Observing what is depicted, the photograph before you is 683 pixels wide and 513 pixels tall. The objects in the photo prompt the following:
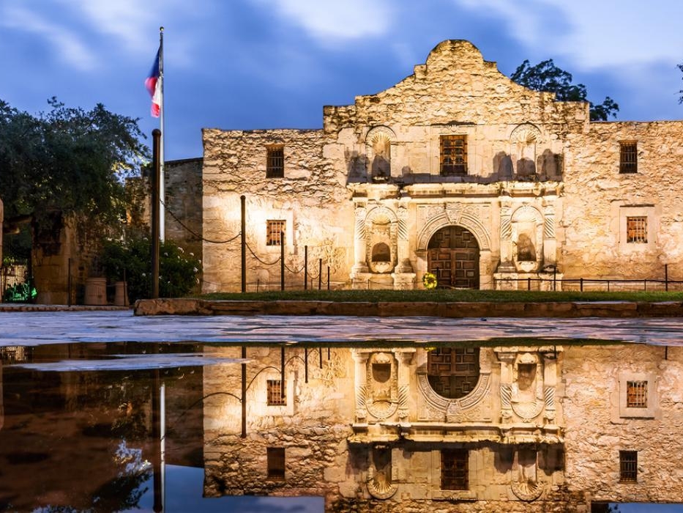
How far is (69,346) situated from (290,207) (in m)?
19.0

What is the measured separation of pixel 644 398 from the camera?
280cm

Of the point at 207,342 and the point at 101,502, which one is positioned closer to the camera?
the point at 101,502

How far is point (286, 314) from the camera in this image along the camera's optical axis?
34.2ft

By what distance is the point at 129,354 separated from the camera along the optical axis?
4.33 metres

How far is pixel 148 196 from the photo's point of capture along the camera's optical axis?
2684 centimetres

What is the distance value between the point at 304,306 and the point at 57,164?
44.4ft

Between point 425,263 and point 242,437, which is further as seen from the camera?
point 425,263

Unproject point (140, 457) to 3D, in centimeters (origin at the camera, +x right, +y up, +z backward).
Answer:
(-48, -48, -175)

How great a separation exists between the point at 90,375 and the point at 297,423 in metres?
1.28

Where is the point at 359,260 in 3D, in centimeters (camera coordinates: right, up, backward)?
(58, -13, -2331)

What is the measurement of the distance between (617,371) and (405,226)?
782 inches

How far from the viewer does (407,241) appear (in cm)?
2336

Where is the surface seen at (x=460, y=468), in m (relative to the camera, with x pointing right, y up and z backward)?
(0.28, -0.49, -1.71)

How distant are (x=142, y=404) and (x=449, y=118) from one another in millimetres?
22245

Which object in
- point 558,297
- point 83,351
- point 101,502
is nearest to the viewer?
point 101,502

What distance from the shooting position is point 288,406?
8.76ft

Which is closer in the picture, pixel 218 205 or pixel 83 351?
pixel 83 351

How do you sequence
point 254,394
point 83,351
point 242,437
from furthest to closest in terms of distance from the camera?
point 83,351 → point 254,394 → point 242,437

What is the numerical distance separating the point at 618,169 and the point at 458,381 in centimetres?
2173

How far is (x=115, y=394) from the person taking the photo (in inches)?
106

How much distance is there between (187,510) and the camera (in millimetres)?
1392

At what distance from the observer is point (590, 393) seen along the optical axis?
115 inches
